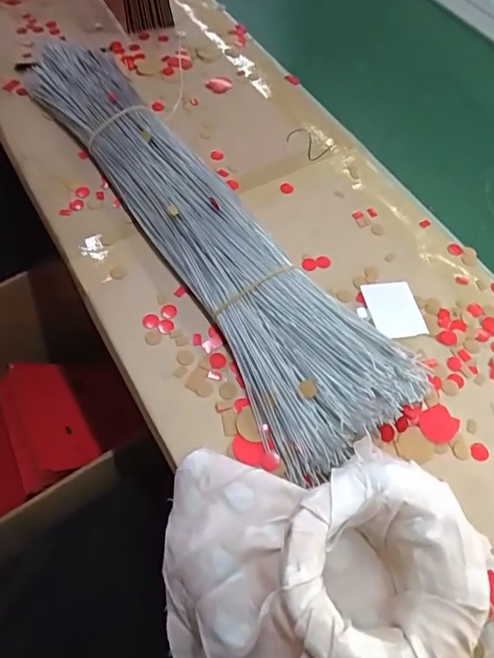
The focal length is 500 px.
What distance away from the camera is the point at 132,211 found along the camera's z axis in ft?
1.614

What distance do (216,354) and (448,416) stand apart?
192 mm

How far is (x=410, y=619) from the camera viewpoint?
0.281 m

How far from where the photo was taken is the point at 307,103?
65.6cm

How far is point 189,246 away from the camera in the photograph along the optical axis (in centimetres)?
44.1

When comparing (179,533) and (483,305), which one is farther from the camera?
(483,305)

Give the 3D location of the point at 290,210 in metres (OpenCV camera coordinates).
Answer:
(0.044, -0.120, 0.505)

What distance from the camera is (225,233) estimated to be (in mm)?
439

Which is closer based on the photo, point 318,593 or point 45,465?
point 318,593

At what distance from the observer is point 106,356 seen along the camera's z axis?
867mm

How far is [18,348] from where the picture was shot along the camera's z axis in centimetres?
86.1

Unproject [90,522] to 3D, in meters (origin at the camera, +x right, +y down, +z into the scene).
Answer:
(-0.171, 0.212, 0.552)

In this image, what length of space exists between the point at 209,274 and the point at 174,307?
0.141ft

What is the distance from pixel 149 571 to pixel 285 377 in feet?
0.804

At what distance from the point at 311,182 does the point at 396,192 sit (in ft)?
0.284

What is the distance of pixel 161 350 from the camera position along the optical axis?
42.2cm

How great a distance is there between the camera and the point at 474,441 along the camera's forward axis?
386 millimetres

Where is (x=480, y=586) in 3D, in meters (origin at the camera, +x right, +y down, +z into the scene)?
(0.131, 0.144, 0.278)

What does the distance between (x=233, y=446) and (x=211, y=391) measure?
0.154 feet

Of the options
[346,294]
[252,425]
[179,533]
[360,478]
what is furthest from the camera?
[346,294]

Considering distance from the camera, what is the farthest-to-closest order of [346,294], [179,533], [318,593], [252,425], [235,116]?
[235,116] > [346,294] > [252,425] > [179,533] > [318,593]

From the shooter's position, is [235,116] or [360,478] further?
[235,116]

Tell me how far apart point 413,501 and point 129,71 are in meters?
0.591
